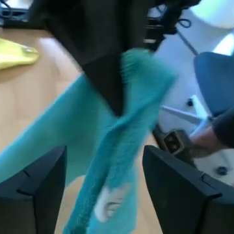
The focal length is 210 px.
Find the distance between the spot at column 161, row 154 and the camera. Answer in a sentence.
That's 9.3 cm.
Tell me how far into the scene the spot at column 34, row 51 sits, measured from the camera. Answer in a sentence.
That's 52.4 cm.
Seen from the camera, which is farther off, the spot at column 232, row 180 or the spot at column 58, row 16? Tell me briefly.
The spot at column 232, row 180.
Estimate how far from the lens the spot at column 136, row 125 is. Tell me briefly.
12.1 cm, roughly.
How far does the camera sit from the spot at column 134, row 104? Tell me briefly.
Maybe 12.0 cm.
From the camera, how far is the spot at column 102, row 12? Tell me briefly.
10.6 cm or so.
